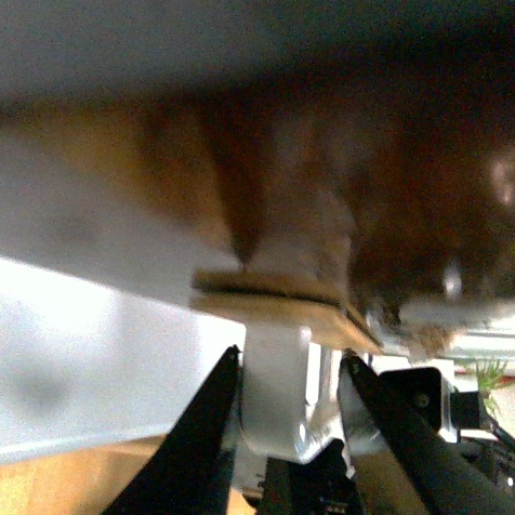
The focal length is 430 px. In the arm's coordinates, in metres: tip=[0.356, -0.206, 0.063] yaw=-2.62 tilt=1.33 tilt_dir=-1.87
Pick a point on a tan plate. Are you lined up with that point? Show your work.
Tan plate: at (277, 303)
Going straight down, the gripper lands at: (280, 352)
Error right in the picture ≈ -0.020 m
Error up in the picture ≈ 0.009 m
Picture right, in the arm's axes = (cos(yaw), sin(yaw)) = (cos(-2.62), sin(-2.62)) = (-0.867, -0.498)
Picture up, in the arm's axes = (-sin(yaw), cos(yaw)) = (0.498, -0.867)
Move = error right × picture right + error up × picture up = -0.020 × (-0.867, -0.498) + 0.009 × (0.498, -0.867) = (0.022, 0.002) m
Goal = tip + move = (0.356, -0.206) + (0.022, 0.002) = (0.378, -0.204) m
Distance to move = √(0.022² + 0.002²) = 0.022 m
Lined up (within 0.02 m)? 0.022 ≥ 0.02, so no
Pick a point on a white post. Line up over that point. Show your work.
White post: at (277, 385)
Going straight down, the gripper lands at: (280, 352)
Error right in the picture ≈ -0.017 m
Error up in the picture ≈ -0.006 m
Picture right, in the arm's axes = (cos(yaw), sin(yaw)) = (cos(-2.62), sin(-2.62)) = (-0.867, -0.498)
Picture up, in the arm's axes = (-sin(yaw), cos(yaw)) = (0.498, -0.867)
Move = error right × picture right + error up × picture up = -0.017 × (-0.867, -0.498) + (-0.006) × (0.498, -0.867) = (0.012, 0.014) m
Goal = tip + move = (0.356, -0.206) + (0.012, 0.014) = (0.368, -0.192) m
Distance to move = √(0.012² + 0.014²) = 0.018 m
Lined up already (within 0.02 m)? 0.018 < 0.02, so yes
